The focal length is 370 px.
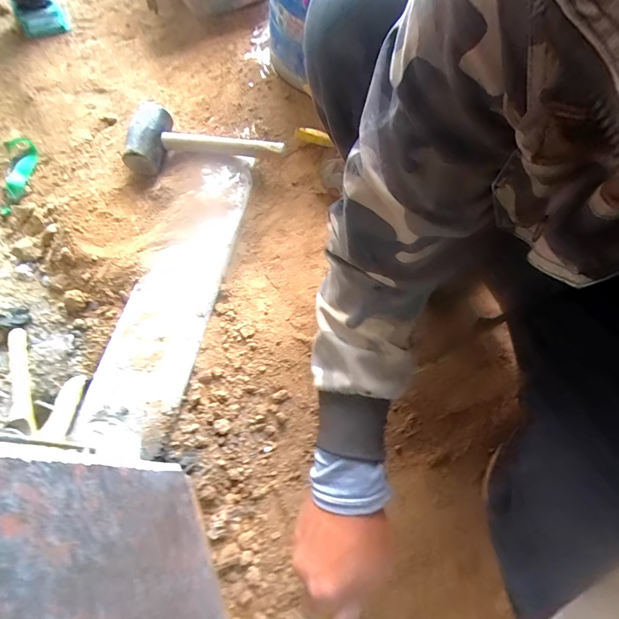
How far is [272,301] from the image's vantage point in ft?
2.048

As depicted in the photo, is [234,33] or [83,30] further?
[234,33]

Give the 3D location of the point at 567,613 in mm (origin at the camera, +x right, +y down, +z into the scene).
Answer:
(129, 152, 187)

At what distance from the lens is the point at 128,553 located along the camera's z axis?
0.237 m

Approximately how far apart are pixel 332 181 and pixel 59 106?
1.891 feet

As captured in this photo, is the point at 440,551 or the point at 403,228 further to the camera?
the point at 440,551

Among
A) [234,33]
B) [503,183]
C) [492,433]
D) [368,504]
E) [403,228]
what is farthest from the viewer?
[234,33]

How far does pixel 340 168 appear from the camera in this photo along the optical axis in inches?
25.96

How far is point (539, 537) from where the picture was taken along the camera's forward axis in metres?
0.256

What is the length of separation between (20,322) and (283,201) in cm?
47.7

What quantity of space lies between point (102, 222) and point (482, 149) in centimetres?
62.0

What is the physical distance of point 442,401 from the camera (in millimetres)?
570

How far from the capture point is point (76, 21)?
2.928ft

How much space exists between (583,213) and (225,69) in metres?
0.869

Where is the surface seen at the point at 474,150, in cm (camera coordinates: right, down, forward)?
(9.9, -9.6, 22.5)

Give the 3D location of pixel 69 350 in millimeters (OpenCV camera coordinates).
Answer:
(-371, 63, 578)

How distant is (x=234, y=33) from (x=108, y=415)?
1.013 m

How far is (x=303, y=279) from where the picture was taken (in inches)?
25.36

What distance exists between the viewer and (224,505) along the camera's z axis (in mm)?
504

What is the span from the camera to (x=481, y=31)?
0.169 meters

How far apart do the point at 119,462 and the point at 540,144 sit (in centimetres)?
53.4

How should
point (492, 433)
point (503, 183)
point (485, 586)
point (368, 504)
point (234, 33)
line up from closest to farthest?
1. point (503, 183)
2. point (368, 504)
3. point (485, 586)
4. point (492, 433)
5. point (234, 33)

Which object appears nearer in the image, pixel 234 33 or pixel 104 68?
pixel 104 68
